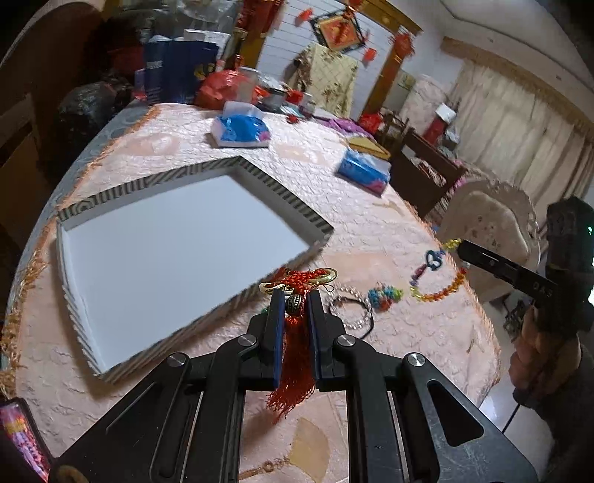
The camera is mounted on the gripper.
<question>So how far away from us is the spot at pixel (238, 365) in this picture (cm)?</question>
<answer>It's 6.7 cm away.</answer>
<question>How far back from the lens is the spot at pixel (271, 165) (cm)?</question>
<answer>Estimated at 47.8 cm.</answer>
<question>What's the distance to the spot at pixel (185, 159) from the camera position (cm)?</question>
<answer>39.8 cm from the camera.</answer>
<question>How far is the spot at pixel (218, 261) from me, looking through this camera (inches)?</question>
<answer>Roughly 10.4 in from the viewpoint.</answer>
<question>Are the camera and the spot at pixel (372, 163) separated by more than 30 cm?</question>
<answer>Yep.</answer>
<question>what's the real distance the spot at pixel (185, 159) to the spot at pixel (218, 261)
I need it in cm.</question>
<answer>approx 26.1 cm</answer>
